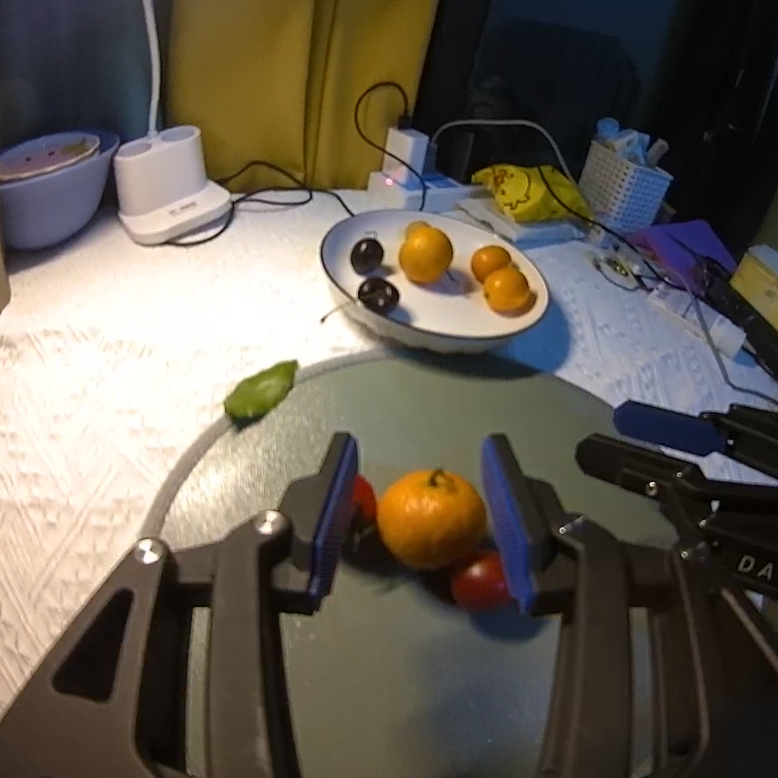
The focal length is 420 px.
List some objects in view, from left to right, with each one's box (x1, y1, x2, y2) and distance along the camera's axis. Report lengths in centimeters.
- green leaf: [224, 361, 299, 420], 21.1 cm
- white plate: [320, 210, 550, 353], 30.1 cm
- dark purple grape: [351, 238, 384, 276], 30.5 cm
- red cherry tomato: [353, 475, 378, 523], 15.5 cm
- dark purple grape: [357, 277, 400, 315], 26.8 cm
- red cherry tomato: [450, 552, 512, 613], 14.0 cm
- yellow plastic bag: [472, 164, 590, 224], 41.8 cm
- white woven basket: [579, 141, 673, 234], 47.0 cm

